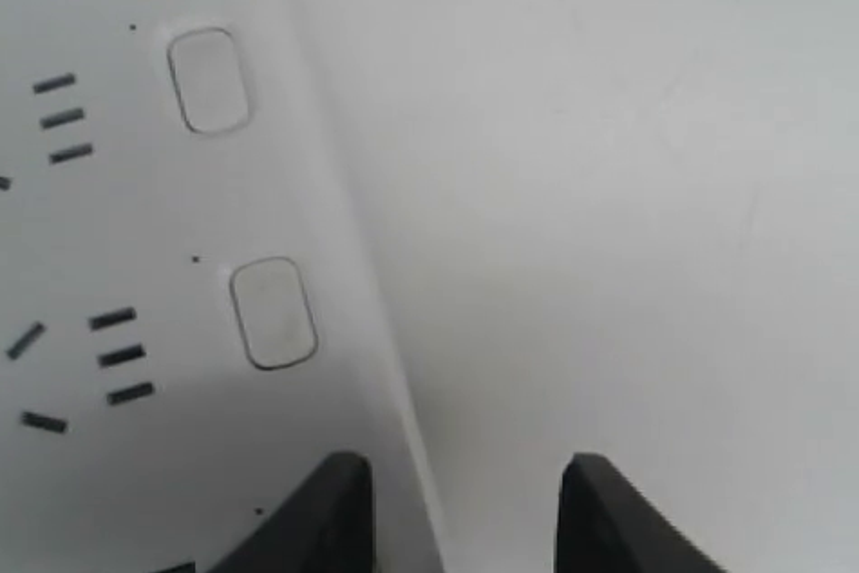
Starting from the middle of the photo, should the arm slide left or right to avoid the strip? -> Right
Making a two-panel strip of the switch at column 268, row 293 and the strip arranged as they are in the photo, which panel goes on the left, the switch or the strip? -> The strip
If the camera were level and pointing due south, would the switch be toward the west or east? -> East
